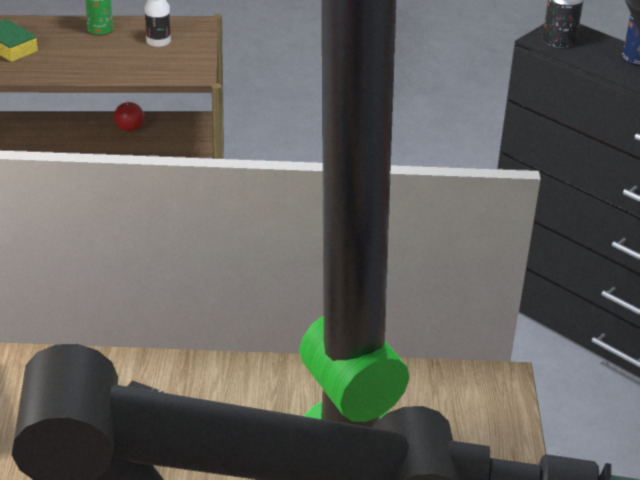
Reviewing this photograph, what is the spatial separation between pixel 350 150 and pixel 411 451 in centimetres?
30.2

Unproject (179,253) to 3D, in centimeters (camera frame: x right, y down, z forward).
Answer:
(-20.0, 1.9, 184.8)

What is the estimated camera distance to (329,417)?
59.59 inches

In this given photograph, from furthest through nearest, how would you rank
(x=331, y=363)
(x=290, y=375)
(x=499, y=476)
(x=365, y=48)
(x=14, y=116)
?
(x=14, y=116) → (x=290, y=375) → (x=331, y=363) → (x=499, y=476) → (x=365, y=48)

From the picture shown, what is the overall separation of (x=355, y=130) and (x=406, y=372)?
1.115 feet

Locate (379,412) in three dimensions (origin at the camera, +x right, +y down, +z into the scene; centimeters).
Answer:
(6.8, 19.7, 148.5)

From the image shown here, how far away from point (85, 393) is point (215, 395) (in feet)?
1.732

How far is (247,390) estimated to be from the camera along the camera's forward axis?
1652 mm

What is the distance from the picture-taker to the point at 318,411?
1577mm

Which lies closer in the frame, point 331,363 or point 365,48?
point 365,48

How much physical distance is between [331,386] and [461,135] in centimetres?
242.0

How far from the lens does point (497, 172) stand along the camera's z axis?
1.770 metres

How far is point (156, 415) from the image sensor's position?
116.1 centimetres

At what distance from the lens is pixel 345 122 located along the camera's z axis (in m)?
1.250

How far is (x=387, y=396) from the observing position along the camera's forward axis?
1.476 m

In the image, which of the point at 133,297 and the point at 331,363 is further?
the point at 133,297

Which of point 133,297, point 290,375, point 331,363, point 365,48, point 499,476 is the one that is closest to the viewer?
point 365,48

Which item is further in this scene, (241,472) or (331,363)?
(331,363)

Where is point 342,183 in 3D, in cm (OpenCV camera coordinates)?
(2.2, -5.6, 129.7)

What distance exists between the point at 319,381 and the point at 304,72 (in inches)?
104.84

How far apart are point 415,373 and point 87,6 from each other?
4.322 feet

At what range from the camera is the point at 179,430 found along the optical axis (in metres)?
1.168

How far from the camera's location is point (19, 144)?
278.9 cm
